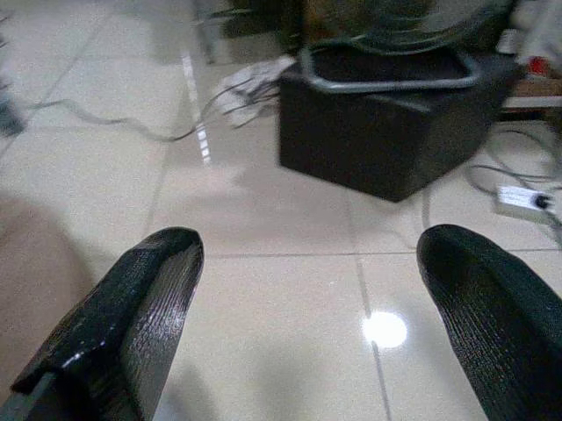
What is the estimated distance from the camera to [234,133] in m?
1.231

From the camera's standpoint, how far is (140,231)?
972mm

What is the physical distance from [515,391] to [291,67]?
92.9 cm

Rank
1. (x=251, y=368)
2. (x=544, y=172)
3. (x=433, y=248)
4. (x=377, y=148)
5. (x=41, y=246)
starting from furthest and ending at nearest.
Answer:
(x=544, y=172), (x=377, y=148), (x=251, y=368), (x=41, y=246), (x=433, y=248)

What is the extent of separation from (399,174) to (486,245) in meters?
0.912

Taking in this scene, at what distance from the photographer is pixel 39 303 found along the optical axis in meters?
0.452

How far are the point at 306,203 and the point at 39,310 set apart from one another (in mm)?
707

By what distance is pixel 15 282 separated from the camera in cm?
45.4

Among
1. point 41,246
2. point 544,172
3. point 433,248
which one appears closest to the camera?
point 433,248

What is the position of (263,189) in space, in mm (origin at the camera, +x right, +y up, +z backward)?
(-54, 61, -1065)

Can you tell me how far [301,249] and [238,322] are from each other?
0.801 feet

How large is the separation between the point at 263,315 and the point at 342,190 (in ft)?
1.432

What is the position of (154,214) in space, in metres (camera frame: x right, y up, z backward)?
(-0.360, -0.011, -1.009)

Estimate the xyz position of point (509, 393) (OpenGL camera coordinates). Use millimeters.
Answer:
(42, -34, -66)

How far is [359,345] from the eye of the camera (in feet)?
2.598

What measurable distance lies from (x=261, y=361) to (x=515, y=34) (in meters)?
1.249

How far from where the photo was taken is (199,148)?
1.182m

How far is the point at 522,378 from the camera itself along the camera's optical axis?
6.3 cm

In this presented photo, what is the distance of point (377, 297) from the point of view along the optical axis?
0.859m

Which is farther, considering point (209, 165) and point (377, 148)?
point (209, 165)

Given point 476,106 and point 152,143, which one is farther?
point 152,143

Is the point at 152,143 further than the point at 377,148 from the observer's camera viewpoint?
Yes

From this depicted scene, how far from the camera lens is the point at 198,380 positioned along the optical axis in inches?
29.39
